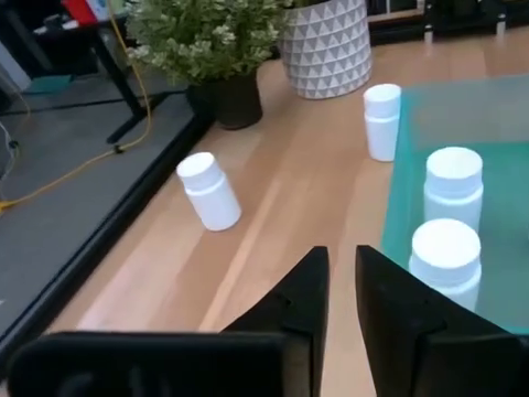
Q1. wondering how long the white bottle located at (x=206, y=183) is
(in millimeters) Tell me briefly.
A1. Somewhere around 77 mm.

Q2. Give your best guess for how wide the white bottle located at (x=206, y=183) is. (in millimeters) Tell me briefly.
A2. Close to 39 mm.

Q3. Quick one: depth of the white bottle located at (x=206, y=183)? (in millimeters) Tell me briefly.
A3. 325 mm, roughly.

Q4. Camera distance of the plant located at (x=206, y=39)? (in millimeters) Tell me briefly.
A4. 390 mm from the camera.

